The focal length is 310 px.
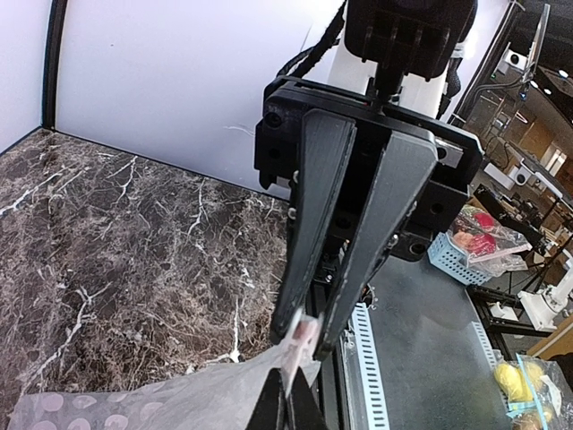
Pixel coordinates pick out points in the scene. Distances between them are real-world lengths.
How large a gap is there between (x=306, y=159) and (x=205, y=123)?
65.0 cm

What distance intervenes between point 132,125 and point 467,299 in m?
0.98

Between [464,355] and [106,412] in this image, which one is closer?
[106,412]

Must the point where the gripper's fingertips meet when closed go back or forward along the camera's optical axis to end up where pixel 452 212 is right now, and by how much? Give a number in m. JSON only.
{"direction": "forward", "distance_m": 0.033}

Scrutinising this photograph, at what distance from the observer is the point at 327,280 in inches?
21.93

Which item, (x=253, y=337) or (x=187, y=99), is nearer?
(x=253, y=337)

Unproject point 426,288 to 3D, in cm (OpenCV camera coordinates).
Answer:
(35.2, 17.2, 66.3)

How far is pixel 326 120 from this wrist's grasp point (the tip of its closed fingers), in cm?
9.2

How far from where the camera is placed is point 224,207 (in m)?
0.63

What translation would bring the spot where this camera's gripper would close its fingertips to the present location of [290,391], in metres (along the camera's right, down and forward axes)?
(0.001, -0.006, -0.017)

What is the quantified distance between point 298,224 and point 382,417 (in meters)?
0.43

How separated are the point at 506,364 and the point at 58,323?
81.0 cm

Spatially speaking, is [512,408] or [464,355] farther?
[464,355]

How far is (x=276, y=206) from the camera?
70.4 cm

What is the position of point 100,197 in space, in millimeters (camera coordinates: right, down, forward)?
(-338, -36, 516)

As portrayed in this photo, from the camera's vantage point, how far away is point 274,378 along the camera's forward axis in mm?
81

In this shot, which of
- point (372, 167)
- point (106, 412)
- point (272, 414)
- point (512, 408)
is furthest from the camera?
point (512, 408)

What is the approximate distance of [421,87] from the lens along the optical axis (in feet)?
0.37

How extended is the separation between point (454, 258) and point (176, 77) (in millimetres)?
805

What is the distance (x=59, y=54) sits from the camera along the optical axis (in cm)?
56.6

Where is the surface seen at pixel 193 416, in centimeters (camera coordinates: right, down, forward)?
(-9.7, 22.8, 29.1)

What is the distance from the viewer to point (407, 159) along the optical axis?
0.10m

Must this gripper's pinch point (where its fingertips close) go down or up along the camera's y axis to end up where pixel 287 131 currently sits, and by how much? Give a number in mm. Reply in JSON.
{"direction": "up", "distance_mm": 90}

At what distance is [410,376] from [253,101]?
2.102 feet

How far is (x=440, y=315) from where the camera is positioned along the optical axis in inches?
23.78

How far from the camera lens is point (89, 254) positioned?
1.361 feet

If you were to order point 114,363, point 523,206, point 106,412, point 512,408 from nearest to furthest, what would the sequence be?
1. point 106,412
2. point 114,363
3. point 512,408
4. point 523,206
